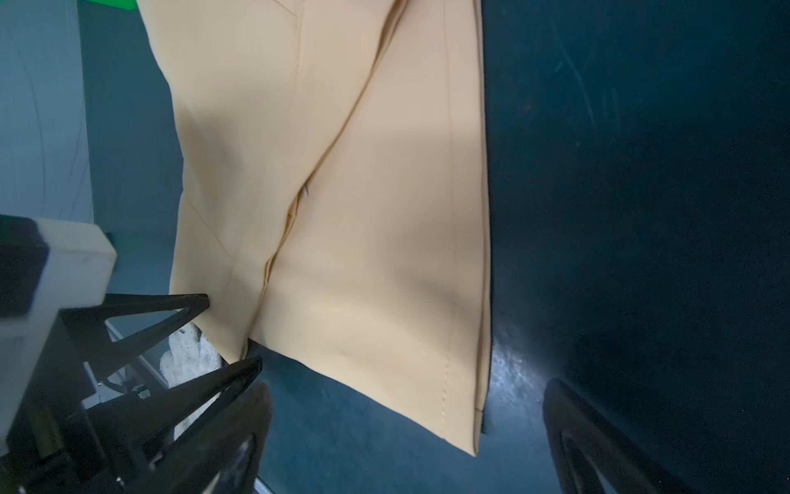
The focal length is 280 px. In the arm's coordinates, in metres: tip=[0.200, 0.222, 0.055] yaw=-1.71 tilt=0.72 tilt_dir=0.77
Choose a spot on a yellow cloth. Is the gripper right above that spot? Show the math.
Yellow cloth: pixel (330, 95)
Where the gripper would land: (452, 351)
Gap right in the image ~ -0.063 m
Gap up in the image ~ 0.118 m
Image right, in the arm's axes = (cos(yaw), sin(yaw)) = (cos(-1.71), sin(-1.71)) = (-0.139, -0.990)
Image up, in the arm's axes = (-sin(yaw), cos(yaw)) = (0.990, -0.139)
Move = gap right * image right + gap up * image up = -0.063 * (-0.139, -0.990) + 0.118 * (0.990, -0.139) = (0.126, 0.046) m
Goal = tip + move = (0.200, 0.222) + (0.126, 0.046) = (0.326, 0.268) m
Length of the move = sqrt(0.126**2 + 0.046**2) = 0.134 m
Lined up (within 0.02 m)? 0.134 >= 0.02, so no
